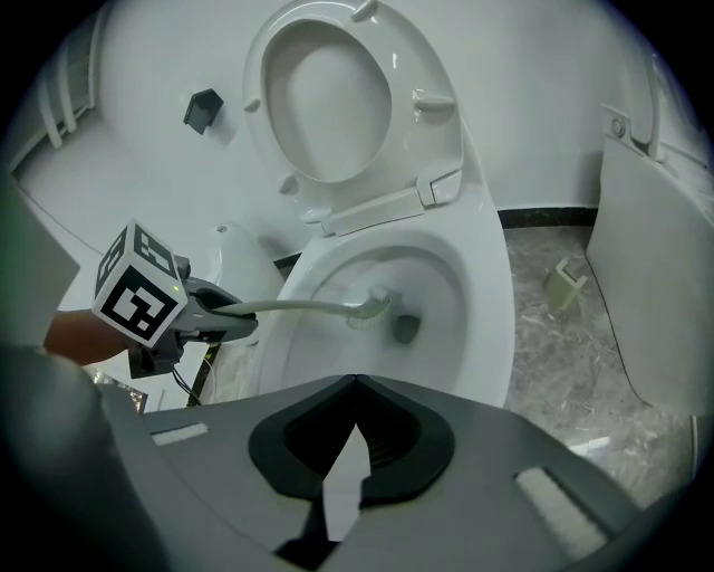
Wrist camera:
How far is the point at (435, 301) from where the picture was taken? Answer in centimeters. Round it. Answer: I'd say 33 cm.
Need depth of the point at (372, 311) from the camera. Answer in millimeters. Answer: 355 mm.
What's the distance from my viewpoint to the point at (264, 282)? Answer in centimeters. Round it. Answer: 94 cm.
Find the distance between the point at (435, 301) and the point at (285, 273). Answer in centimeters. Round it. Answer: 126 cm or so.
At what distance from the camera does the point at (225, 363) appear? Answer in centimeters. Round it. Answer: Depth: 110 cm.
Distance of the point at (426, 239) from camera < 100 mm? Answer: no
